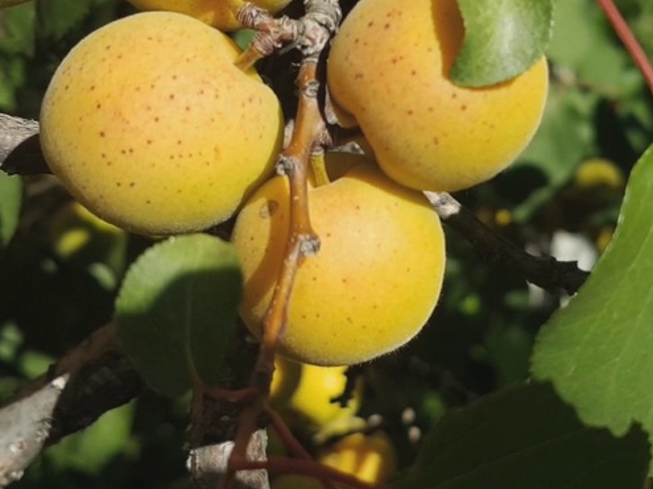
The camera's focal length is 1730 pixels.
What depth does the camera see the reddish leaf stem @ (628,40) at?
(a) 11.6 inches
(b) 20.3 inches
Answer: (a) 11.6 inches
From this photo, how wide is the yellow apricot @ (158,124)?
(a) 2.5 inches
(b) 4.0 inches
(c) 6.6 inches
(d) 1.5 inches
Answer: (d) 1.5 inches
